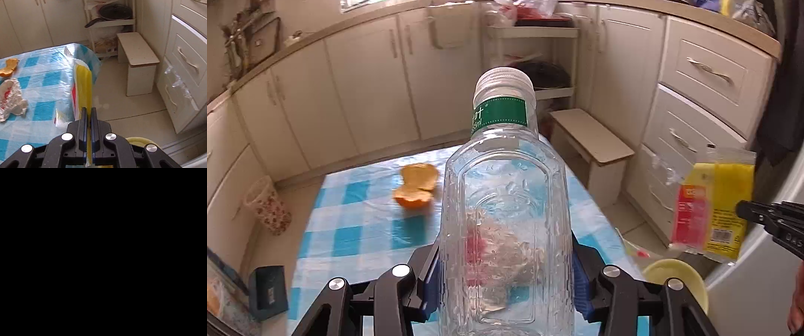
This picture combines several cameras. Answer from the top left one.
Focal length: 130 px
distance from camera to the orange peel at [7, 70]?
Answer: 39.8 cm
Measure how far the orange peel at [7, 70] and the small white stool at [139, 61] are from each other.
Answer: 61.4 cm
Looking at this photo, what's the depth of the small white stool at [139, 61]?
Answer: 64.6 cm
Which is nearer to the camera, would you say: pixel [25, 70] or pixel [109, 61]?
Answer: pixel [25, 70]
What is the depth value of pixel [40, 136]?
Answer: 23.1 cm
Pixel [97, 16] is further than pixel [168, 102] by how much?
Answer: 32.9 cm
Estimate the distance that separates pixel [83, 155] and pixel [108, 76].
Answer: 89.3 cm
Give the depth of pixel [108, 76] relative to the camera.
Answer: 95.3 cm
